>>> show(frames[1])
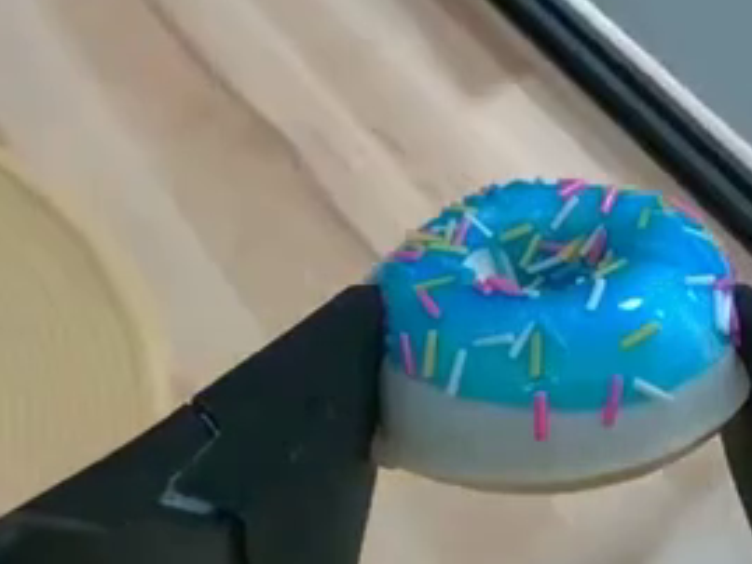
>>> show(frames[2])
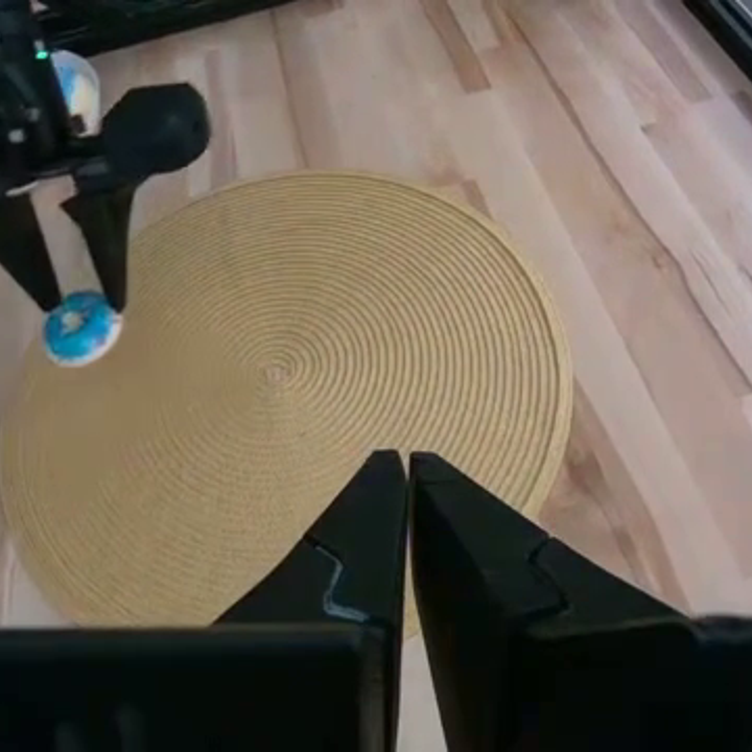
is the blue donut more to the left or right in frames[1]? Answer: right
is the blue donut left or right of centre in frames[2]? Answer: left
